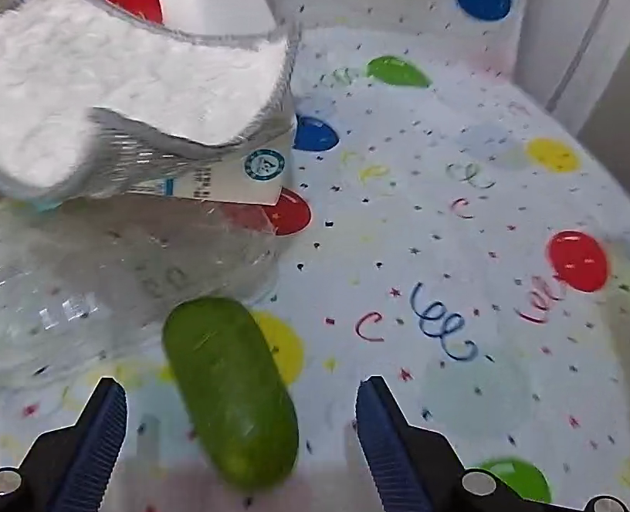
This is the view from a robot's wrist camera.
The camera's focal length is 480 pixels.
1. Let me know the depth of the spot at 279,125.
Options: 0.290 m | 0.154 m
0.154 m
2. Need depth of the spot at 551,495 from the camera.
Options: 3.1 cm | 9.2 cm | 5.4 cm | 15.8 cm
15.8 cm
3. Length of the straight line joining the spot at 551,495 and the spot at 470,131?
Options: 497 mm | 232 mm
232 mm
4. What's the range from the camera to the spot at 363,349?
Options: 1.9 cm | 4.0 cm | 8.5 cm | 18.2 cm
18.2 cm
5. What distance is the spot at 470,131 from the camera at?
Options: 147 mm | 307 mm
307 mm
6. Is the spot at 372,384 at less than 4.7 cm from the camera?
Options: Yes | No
No
